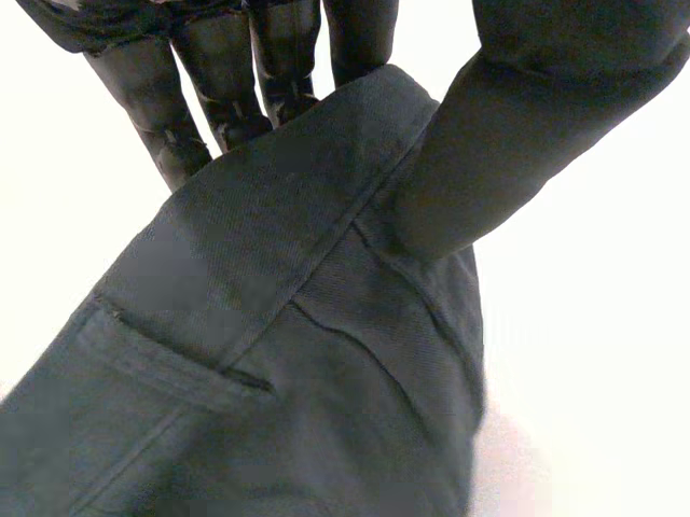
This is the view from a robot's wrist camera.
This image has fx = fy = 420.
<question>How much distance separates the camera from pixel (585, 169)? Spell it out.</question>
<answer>twenty-eight centimetres</answer>
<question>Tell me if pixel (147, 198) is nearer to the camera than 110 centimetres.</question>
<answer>yes</answer>
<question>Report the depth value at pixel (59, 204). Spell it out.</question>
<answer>forty-eight centimetres</answer>
